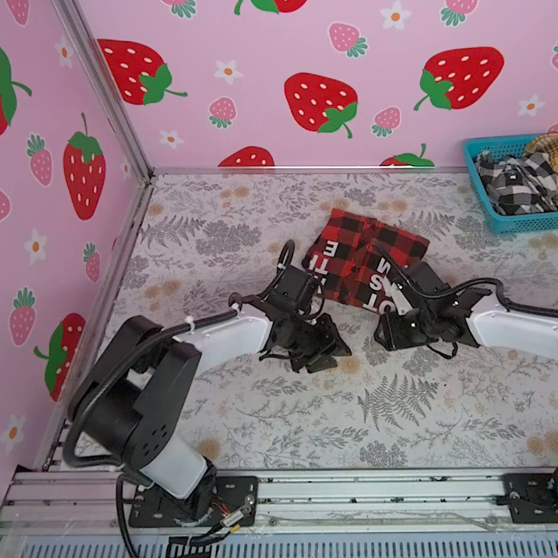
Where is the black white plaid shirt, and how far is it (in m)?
(525, 184), 1.072 m
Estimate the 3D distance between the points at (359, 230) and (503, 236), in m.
0.349
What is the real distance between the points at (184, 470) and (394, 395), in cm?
40.0
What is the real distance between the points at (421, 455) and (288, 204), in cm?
63.5
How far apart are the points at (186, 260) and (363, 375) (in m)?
0.479
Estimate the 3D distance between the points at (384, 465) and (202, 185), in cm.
78.4
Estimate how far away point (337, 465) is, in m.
0.791
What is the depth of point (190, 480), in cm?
62.6
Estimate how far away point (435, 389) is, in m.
0.875
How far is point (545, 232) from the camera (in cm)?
110.1
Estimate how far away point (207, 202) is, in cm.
116.7
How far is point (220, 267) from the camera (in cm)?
104.9
